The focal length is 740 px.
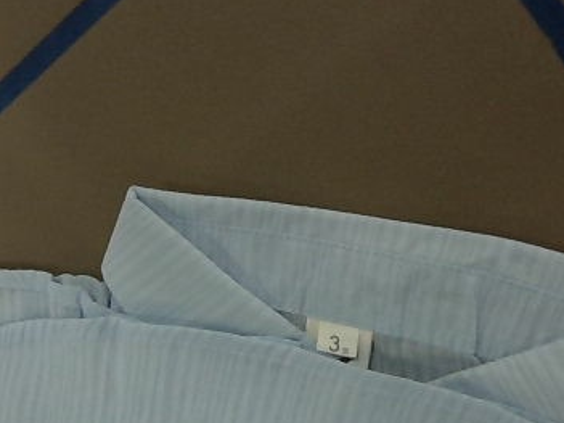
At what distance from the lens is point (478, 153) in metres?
0.258

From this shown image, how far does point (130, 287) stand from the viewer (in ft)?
0.976

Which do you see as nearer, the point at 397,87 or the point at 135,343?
the point at 397,87

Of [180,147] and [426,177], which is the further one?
[180,147]

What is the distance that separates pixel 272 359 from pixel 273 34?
0.395 ft

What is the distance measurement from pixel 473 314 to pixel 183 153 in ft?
0.401

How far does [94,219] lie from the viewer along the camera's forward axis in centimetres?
30.1

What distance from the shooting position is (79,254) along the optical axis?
12.02 inches

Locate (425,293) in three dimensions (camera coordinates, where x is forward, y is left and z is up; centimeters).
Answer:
(26.4, -5.1, -2.9)

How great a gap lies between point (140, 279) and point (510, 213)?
143mm

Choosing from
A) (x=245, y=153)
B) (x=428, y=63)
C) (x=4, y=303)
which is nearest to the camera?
(x=428, y=63)

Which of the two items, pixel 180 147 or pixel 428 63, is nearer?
pixel 428 63

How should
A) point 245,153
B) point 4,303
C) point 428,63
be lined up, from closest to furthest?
point 428,63 < point 245,153 < point 4,303

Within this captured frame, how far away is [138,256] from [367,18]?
0.125m

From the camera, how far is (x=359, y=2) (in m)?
0.264

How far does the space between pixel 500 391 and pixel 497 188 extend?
0.070 metres

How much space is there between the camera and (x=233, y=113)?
279 mm

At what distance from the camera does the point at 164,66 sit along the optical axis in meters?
0.283

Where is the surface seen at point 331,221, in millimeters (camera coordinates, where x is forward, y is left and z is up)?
(272, -18, -4)

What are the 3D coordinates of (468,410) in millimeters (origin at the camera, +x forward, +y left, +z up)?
(259, -65, -70)

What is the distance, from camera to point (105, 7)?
0.939ft

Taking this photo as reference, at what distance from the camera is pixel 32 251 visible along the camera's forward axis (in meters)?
0.311

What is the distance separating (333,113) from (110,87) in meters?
0.089
